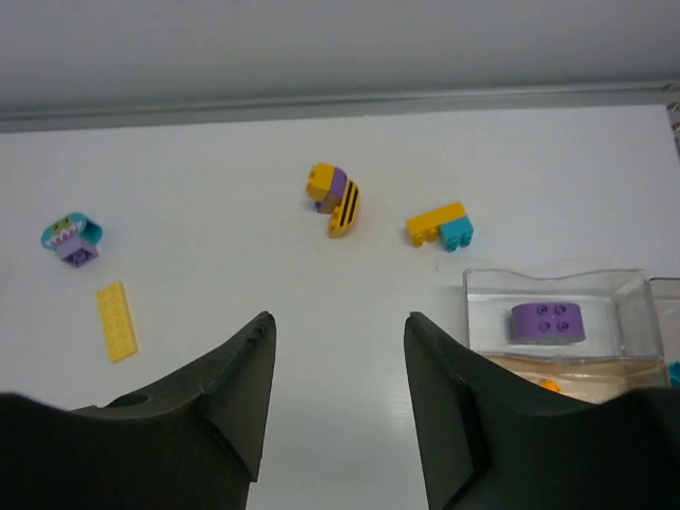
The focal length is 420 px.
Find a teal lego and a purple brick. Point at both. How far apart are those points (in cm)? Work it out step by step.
Teal lego: at (454, 233), depth ≈ 44.1 cm
Purple brick: at (539, 323), depth ≈ 38.4 cm
Gap in the image plane ≈ 10.8 cm
Depth gap = 44.1 − 38.4 = 5.7 cm
Straight-line distance = √(gap in the image plane² + depth gap²) = √(10.8² + 5.7²) = 12.2 cm
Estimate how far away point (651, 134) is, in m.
0.483
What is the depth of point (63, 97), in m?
0.663
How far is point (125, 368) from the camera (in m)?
0.475
